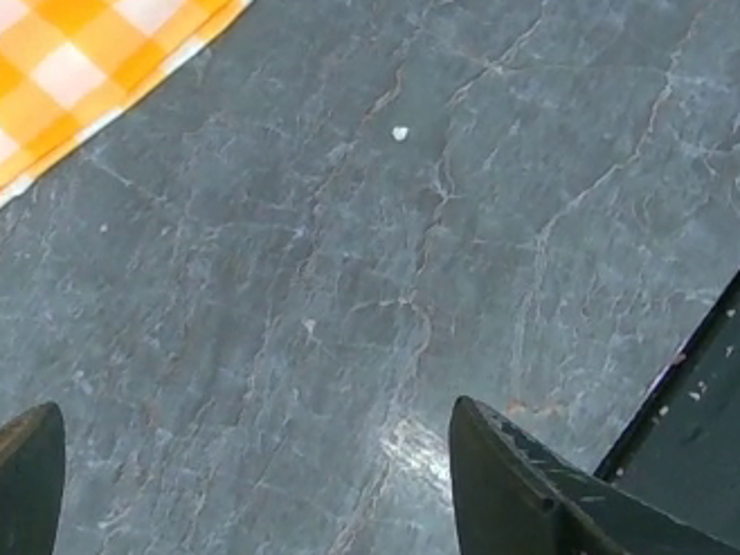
In the actual world, the spot at pixel <295, 151> is how far from the spot at pixel <707, 212>? Reply in plain English.
=> Estimated: 0.181 m.
In the actual world, the spot at pixel <486, 468> is how far from the spot at pixel <556, 553>? Reply in plain English.
=> Estimated: 0.029 m.
In the actual world, the spot at pixel <68, 508> is how far from the spot at pixel <738, 212>? Reply in plain English.
=> Estimated: 0.309 m.
